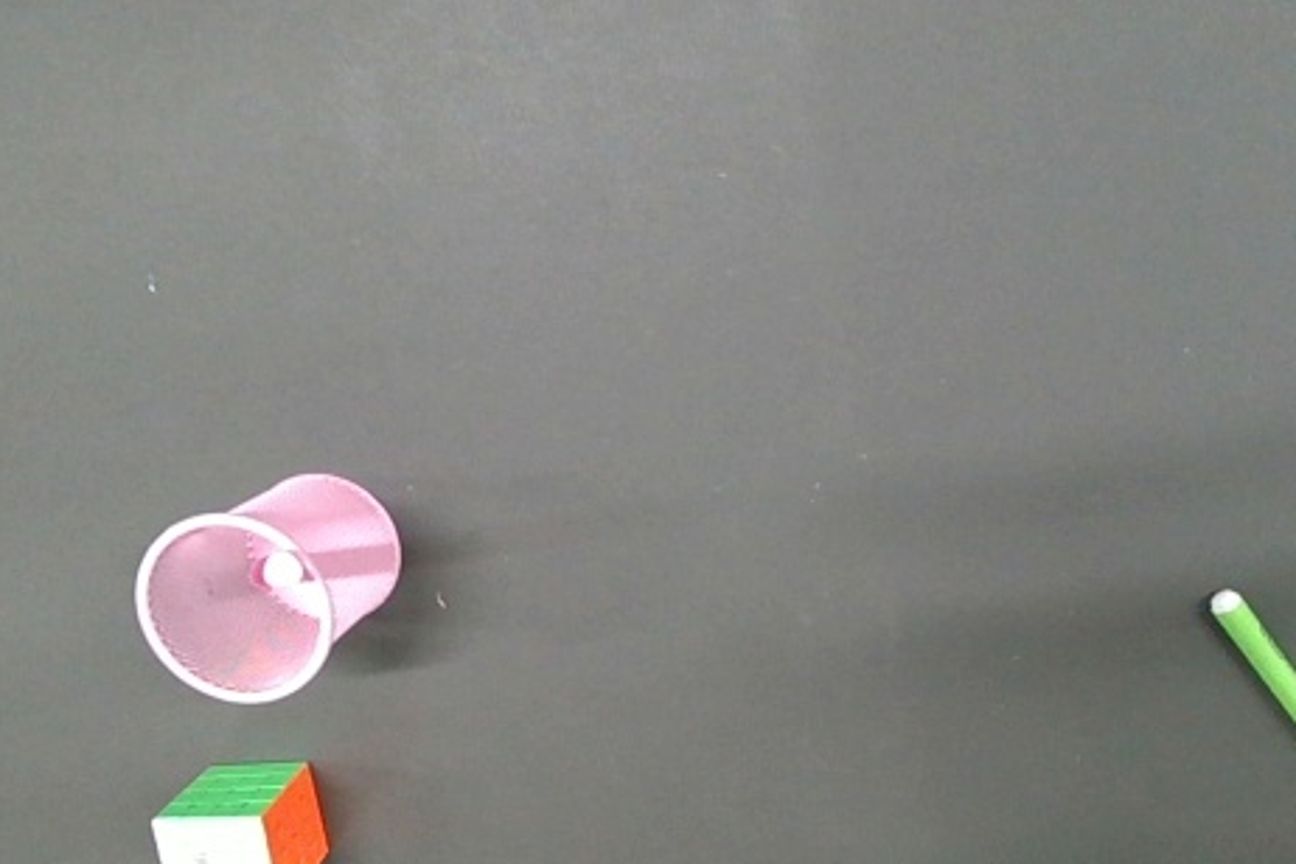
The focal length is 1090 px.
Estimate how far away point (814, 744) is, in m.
0.589
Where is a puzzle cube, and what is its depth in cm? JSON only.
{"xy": [242, 834], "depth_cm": 56.3}
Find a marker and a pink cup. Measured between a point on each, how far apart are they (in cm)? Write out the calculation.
Marker: pixel (1232, 615), depth ≈ 53.8 cm
Pink cup: pixel (248, 593), depth ≈ 56.5 cm
Offset across the image ≈ 50.1 cm
Depth offset = 56.5 - 53.8 = 2.7 cm
Total distance = √(offset across the image² + depth offset²) = √(50.1² + 2.7²) = 50.2 cm
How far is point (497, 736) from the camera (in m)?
0.602
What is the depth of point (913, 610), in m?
0.562
